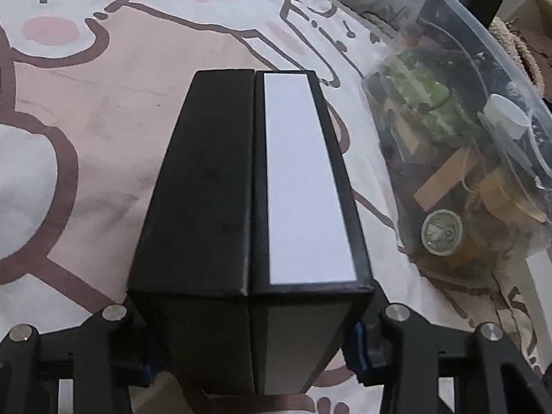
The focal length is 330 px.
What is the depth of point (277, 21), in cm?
40.3
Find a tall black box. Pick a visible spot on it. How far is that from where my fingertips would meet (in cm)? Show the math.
Where the fingertips would meet: pixel (251, 251), depth ≈ 13.1 cm
Tall black box: pixel (251, 273), depth ≈ 6.4 cm
Ahead = object depth − fingertip depth = 6.4 − 13.1 = -6.7 cm
Right of the fingertips ≈ 0.0 cm
Down from the fingertips ≈ -1.3 cm
Straight-line distance = √(ahead² + right² + down²) = √((-6.7)² + 0.0² + (-1.3)²) = 6.8 cm
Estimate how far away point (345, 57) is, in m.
0.458
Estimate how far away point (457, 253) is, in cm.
27.1
